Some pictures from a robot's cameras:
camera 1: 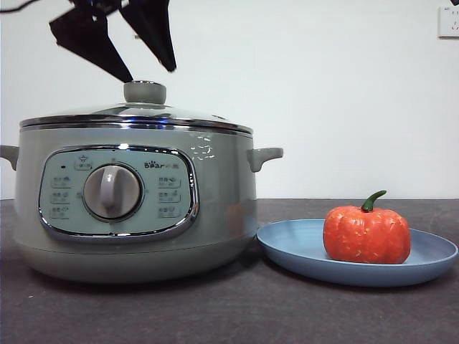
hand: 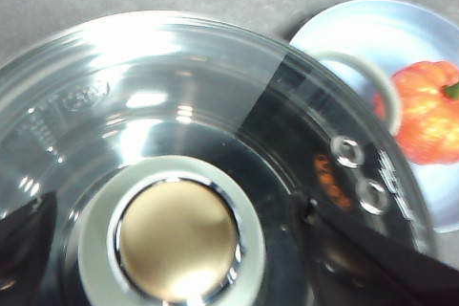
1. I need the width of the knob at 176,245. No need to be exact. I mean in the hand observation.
0.04 m
